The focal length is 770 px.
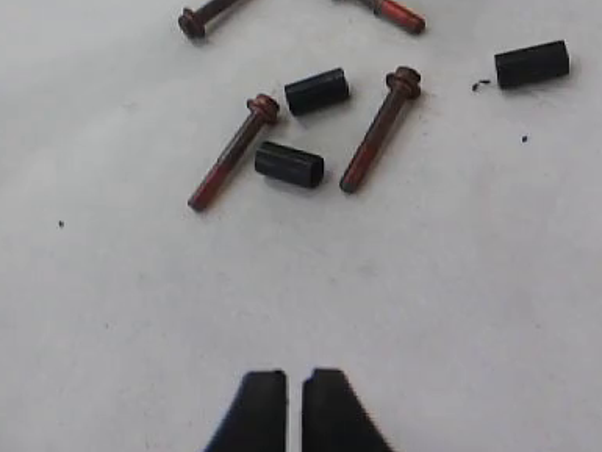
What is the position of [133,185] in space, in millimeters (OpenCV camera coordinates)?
(-97, -24, 439)

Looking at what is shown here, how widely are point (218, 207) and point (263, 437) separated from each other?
330 mm

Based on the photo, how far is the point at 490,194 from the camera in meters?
0.372

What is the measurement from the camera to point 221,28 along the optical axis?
48.0 cm

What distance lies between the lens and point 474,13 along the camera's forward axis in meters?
0.428

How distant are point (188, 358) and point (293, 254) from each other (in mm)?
73

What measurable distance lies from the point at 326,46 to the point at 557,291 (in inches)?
7.84

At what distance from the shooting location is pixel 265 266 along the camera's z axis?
0.388 metres

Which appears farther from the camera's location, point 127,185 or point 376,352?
point 127,185

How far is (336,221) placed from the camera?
38.9 centimetres

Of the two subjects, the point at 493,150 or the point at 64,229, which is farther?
the point at 64,229

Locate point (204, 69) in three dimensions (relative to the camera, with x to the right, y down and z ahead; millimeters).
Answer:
(-60, -97, 467)

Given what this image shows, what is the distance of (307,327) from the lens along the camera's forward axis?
366 mm

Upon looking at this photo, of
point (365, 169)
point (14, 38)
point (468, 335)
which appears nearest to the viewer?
point (468, 335)

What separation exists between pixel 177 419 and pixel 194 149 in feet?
0.513

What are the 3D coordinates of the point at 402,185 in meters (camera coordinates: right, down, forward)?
(0.052, -0.021, 0.388)

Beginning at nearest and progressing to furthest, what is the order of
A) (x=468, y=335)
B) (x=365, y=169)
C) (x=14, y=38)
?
(x=468, y=335), (x=365, y=169), (x=14, y=38)

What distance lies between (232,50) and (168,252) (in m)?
0.139

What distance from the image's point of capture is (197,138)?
0.442m

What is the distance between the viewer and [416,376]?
0.340m

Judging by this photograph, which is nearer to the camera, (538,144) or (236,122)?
(538,144)

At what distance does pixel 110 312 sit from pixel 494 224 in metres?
0.202

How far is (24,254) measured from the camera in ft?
1.434
